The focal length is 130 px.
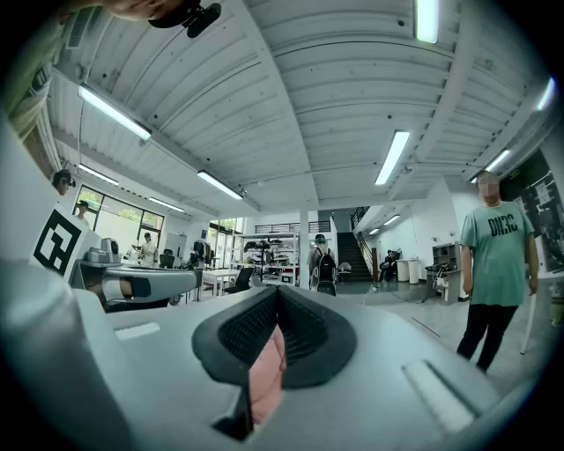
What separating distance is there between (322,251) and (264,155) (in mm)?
1915

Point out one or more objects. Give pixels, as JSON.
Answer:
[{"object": "pink chair", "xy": [267, 370]}]

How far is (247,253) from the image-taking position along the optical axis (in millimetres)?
3748

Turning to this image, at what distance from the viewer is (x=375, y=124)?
4.410ft

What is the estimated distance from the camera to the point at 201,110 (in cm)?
125.3

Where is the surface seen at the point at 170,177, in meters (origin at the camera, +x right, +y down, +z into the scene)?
(-2.574, -1.040, 2.555)

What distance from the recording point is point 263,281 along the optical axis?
3032 millimetres

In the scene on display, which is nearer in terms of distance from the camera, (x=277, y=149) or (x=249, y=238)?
(x=277, y=149)

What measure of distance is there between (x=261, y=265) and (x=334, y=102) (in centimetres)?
343.1

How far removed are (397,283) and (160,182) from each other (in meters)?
7.497

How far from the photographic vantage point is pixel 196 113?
4.180 ft

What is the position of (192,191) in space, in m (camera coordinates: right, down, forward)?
(-2.399, -0.825, 3.266)

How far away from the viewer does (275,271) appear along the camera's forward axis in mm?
3307

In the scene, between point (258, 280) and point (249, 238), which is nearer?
point (258, 280)

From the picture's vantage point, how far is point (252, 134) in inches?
67.49

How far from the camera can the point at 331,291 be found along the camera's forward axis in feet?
5.690

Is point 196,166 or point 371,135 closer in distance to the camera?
point 371,135

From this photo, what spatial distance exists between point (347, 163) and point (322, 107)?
1222mm
